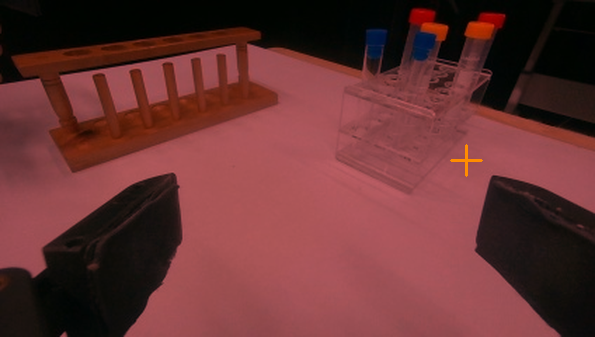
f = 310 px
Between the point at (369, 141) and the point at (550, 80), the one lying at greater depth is the point at (550, 80).
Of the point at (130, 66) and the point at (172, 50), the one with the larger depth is the point at (130, 66).
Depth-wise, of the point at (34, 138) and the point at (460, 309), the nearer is the point at (460, 309).
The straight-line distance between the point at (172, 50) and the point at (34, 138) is seventeen centimetres.
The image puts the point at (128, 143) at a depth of twenty-nine centimetres.
